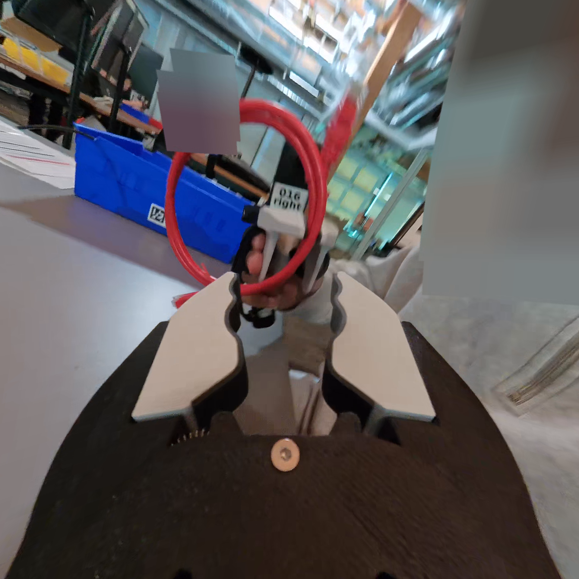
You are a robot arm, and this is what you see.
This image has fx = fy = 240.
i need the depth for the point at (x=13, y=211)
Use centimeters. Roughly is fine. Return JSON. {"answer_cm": 28}
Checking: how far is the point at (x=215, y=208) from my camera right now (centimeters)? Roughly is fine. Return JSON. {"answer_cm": 41}
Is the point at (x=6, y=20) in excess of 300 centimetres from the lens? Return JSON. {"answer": false}
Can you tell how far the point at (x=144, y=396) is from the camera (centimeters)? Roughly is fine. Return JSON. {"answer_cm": 7}
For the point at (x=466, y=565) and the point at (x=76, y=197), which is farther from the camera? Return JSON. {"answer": "point at (x=76, y=197)"}
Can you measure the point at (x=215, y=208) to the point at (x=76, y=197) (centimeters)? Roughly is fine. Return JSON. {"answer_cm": 21}
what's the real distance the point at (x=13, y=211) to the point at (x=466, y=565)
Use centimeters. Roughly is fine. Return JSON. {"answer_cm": 44}
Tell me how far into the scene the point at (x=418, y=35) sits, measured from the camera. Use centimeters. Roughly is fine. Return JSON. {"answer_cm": 257}
